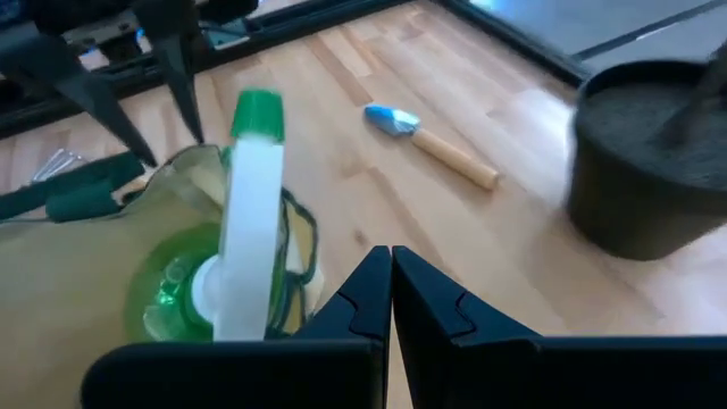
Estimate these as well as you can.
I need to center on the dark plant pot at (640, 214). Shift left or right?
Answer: Right, I think.
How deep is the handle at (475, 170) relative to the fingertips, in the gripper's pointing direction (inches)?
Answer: The handle at (475, 170): 8.4 in.
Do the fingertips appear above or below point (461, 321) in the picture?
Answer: In the picture, the fingertips are above point (461, 321).
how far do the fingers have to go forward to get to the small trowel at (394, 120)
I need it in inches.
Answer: About 11.3 in, forward only.
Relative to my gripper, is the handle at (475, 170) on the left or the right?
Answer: I'm going with right.
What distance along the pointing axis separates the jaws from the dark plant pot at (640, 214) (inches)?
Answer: 4.2 in in the pointing direction.
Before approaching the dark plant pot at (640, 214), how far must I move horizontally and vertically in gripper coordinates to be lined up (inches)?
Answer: Move the gripper 6.1 in to the right and 1.1 in down.
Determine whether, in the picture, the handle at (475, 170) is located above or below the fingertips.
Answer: The handle at (475, 170) appears above the fingertips in the picture.
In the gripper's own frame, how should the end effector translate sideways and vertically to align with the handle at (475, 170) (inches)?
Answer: The sideways and vertical offset from the gripper's axis to the handle at (475, 170) is 3.4 in to the right and 1.2 in down.
